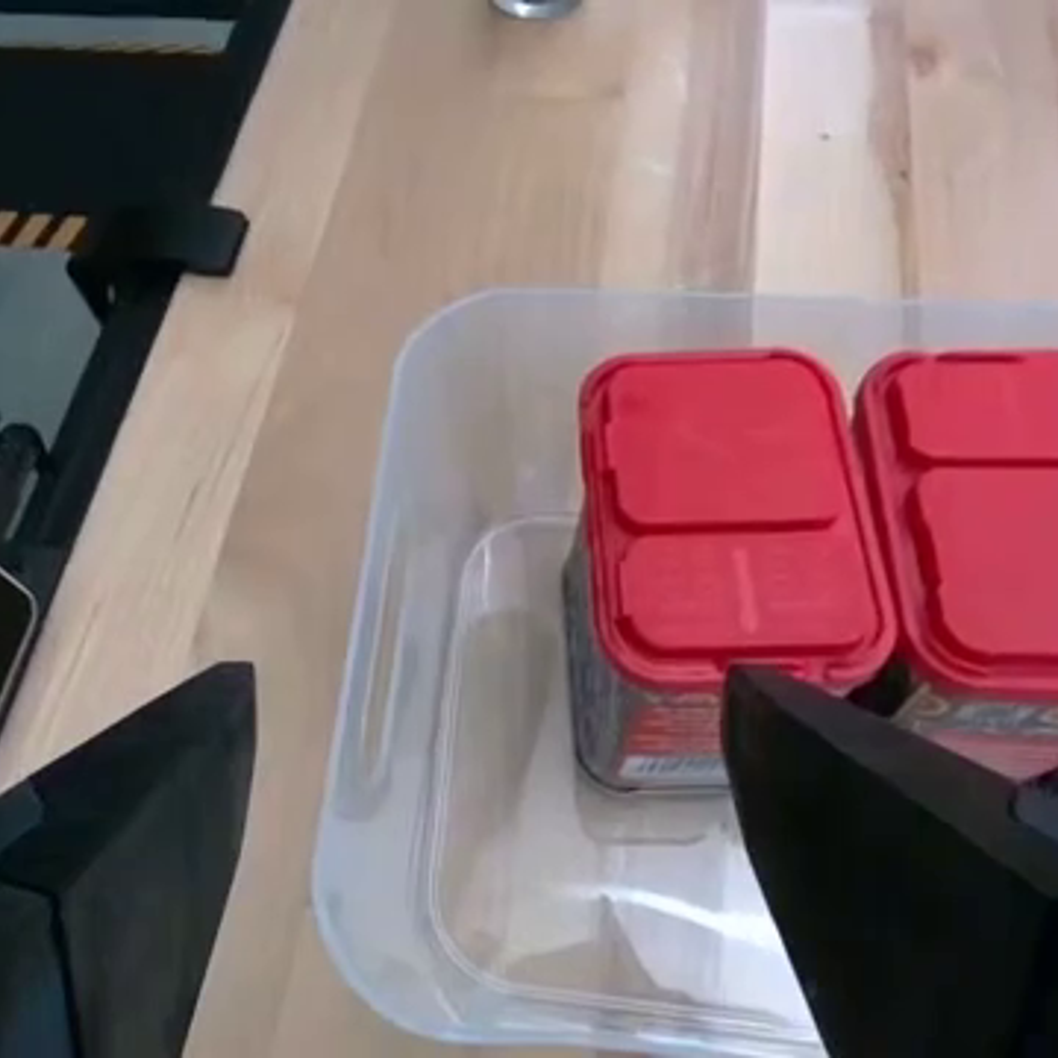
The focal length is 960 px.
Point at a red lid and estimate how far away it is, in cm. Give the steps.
Pixel: (736, 574)
Opposite edges: (585, 528), (861, 515)
Apparent span = √((861 − 585)² + (528 − 515)²) = 276 px
Actual span ≈ 4.6 cm
Distance = focal length × actual span / apparent span = 960 × 4.6 / 276 = 16.0 cm
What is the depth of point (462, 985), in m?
0.211
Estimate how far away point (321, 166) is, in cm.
33.9
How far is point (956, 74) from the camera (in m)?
0.324
